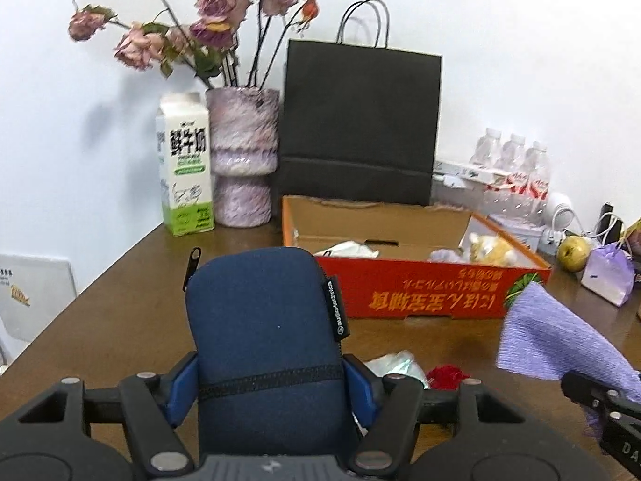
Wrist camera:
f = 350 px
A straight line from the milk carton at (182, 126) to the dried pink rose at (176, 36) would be 18.1 centimeters long.
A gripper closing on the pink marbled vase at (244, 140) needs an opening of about 11.0 centimeters.
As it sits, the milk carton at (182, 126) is 22.5 centimeters tall.
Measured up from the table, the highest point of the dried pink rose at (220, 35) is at 33.2 centimeters.
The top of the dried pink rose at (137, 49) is 33.6 centimeters above the table.
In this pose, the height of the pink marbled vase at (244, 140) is 23.1 centimeters.
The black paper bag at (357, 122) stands 31.2 centimeters high.
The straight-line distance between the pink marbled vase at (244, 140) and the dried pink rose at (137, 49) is 22.4 centimeters.
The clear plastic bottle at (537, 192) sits 54.6 centimeters from the camera.
